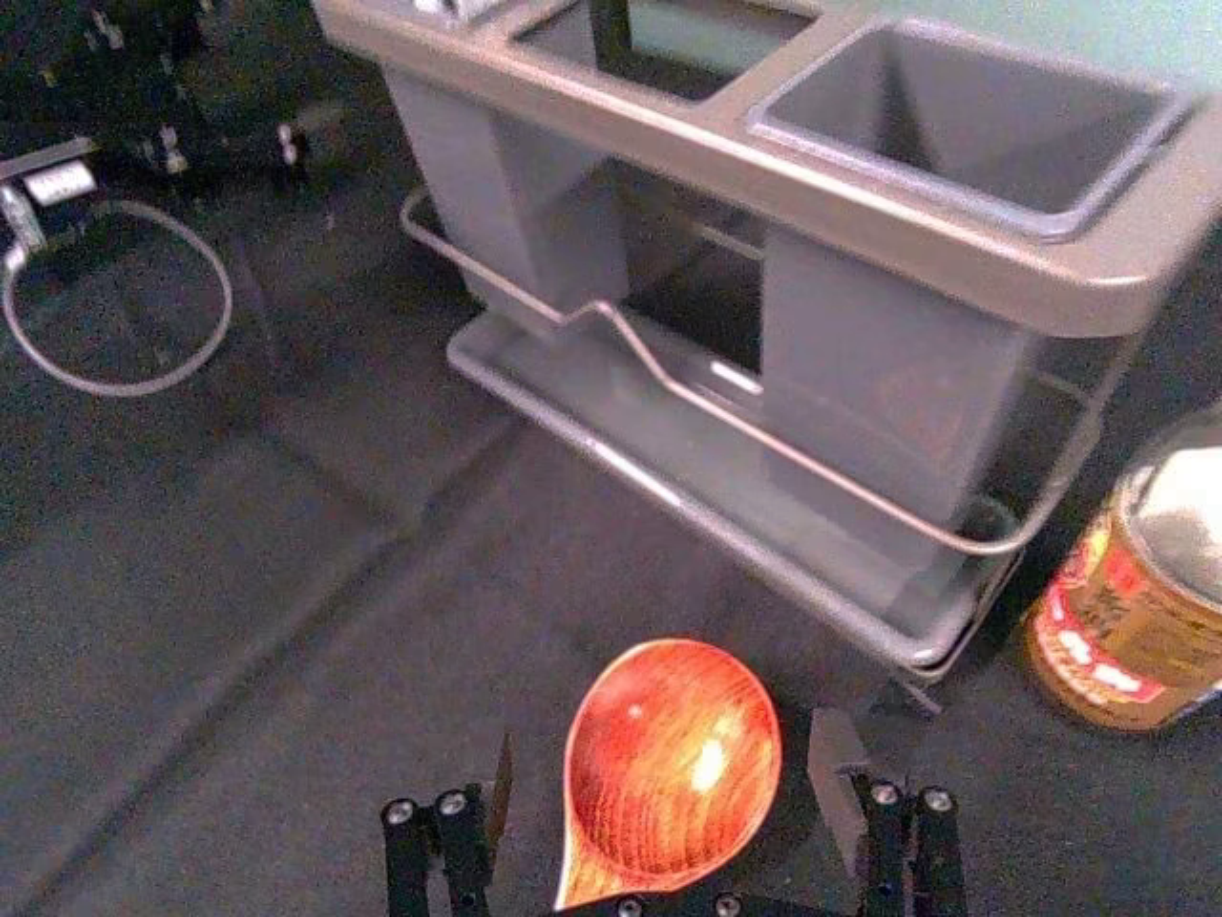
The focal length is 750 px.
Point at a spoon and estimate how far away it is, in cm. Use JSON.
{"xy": [673, 755], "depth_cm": 22.6}
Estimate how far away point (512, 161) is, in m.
0.23
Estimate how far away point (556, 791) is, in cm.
24.1
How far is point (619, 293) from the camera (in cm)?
29.4
